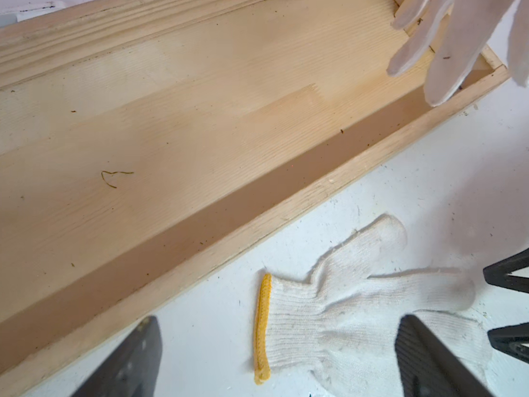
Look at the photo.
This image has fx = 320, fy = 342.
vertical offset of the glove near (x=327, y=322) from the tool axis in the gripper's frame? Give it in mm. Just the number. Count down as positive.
154

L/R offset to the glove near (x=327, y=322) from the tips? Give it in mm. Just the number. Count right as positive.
40

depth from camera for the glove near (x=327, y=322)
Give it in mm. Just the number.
271

